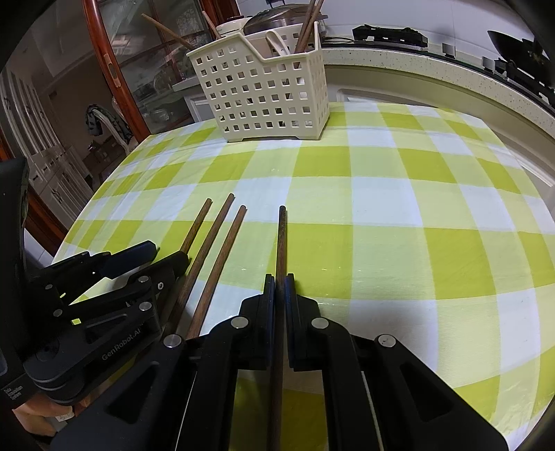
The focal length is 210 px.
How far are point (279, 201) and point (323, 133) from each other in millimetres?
131

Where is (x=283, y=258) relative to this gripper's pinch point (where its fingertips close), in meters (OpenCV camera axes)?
(0.002, -0.017, 0.017)

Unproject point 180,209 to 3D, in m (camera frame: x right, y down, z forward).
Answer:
(-0.107, -0.022, 0.214)

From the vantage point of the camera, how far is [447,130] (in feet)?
0.700

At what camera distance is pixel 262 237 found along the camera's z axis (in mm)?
163

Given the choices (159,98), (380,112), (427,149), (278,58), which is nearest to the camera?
(278,58)

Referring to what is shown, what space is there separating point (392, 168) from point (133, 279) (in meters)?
0.234

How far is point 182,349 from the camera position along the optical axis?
62 millimetres

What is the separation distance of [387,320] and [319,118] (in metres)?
0.221

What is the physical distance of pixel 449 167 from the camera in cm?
16.7

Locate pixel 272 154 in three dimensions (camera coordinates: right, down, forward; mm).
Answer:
(-7, -87, 239)

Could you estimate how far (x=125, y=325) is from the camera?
7.0cm

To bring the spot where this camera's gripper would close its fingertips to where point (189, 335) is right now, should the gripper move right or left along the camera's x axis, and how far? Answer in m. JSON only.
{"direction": "left", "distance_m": 0.060}

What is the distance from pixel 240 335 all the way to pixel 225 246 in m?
0.096

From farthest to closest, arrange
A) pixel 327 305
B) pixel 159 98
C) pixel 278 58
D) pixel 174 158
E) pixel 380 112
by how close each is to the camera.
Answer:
pixel 159 98 > pixel 174 158 > pixel 380 112 > pixel 278 58 > pixel 327 305

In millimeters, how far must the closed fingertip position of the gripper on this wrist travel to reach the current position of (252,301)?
35

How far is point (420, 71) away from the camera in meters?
0.245

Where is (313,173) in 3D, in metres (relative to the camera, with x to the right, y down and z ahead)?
(0.033, -0.054, 0.200)

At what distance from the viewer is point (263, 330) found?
0.254ft

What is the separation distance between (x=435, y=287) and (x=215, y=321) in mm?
144

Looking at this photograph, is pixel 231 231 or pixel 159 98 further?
pixel 159 98

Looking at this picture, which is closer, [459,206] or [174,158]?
[459,206]

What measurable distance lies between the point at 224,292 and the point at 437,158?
25.0 cm

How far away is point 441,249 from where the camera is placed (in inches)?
4.73

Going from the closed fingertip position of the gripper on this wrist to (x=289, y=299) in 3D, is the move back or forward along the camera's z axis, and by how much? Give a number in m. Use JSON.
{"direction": "back", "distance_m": 0.030}

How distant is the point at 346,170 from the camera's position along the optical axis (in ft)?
0.636
